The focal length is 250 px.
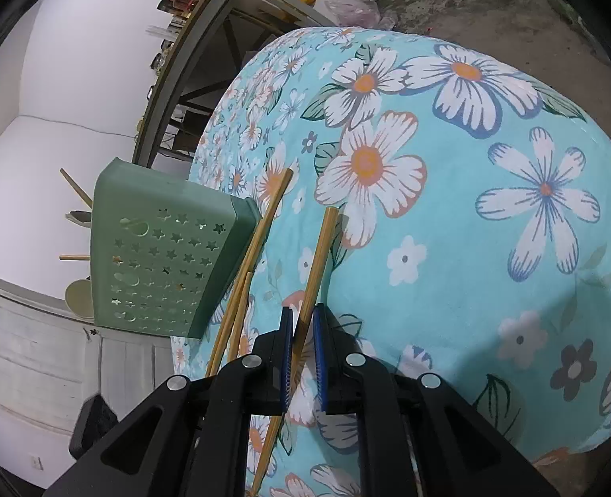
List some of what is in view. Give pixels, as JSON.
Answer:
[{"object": "pale spoon", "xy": [79, 297]}]

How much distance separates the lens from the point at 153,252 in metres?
0.178

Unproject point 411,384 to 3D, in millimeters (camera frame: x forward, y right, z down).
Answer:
(68, 36, 45)

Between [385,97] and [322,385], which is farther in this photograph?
[385,97]

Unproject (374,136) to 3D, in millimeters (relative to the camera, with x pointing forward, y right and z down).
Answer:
(110, 35, -56)

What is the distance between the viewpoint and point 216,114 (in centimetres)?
44.3

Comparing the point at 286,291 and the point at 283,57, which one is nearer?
the point at 286,291

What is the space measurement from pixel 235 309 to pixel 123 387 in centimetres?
164.5

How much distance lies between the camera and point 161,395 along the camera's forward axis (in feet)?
0.189

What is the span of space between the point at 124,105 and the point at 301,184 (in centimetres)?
242.7

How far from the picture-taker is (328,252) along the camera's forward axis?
0.118 m

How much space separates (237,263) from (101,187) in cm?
13.7

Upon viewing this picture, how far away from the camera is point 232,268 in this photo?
0.222m

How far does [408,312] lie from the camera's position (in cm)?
8.2

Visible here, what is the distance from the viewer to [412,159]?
3.58 inches

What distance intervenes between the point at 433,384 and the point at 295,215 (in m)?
0.122

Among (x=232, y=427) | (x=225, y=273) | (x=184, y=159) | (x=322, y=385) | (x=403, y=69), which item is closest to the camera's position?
(x=232, y=427)

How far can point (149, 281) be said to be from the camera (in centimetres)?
19.3
